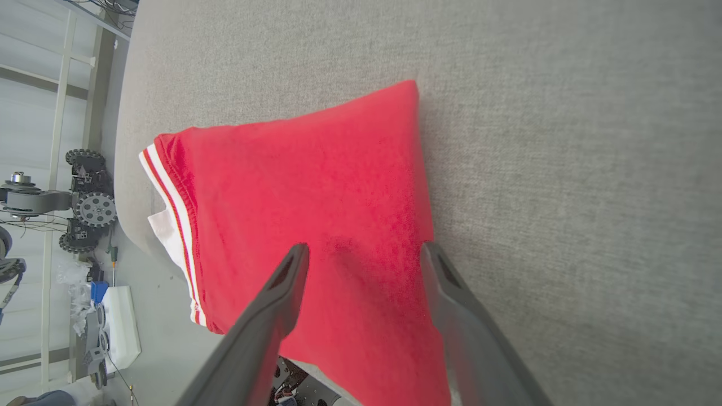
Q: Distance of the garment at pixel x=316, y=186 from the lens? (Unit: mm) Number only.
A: 134
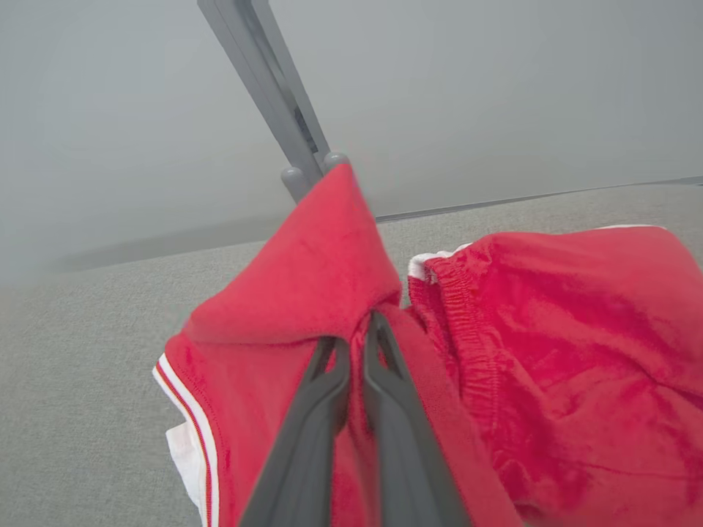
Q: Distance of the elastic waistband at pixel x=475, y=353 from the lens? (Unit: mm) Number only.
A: 184
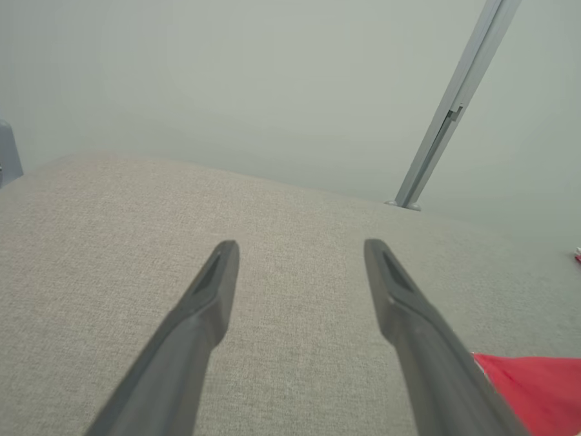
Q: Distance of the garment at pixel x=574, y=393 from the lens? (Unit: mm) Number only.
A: 233
